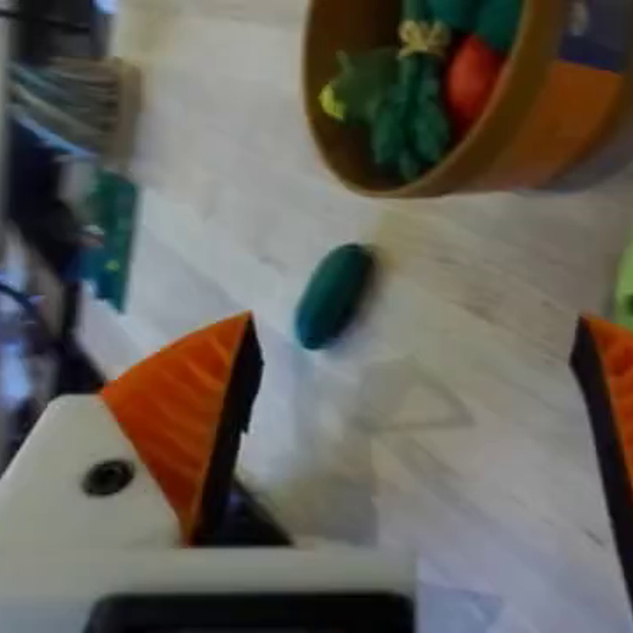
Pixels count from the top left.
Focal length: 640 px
length estimate for the small dark-green vegetable at [333, 292]	8.1 cm.
the small dark-green vegetable at [333, 292] width, estimated	4.1 cm.
farther object (the small dark-green vegetable at [333, 292] | the bucket at [575, 106])	The small dark-green vegetable.
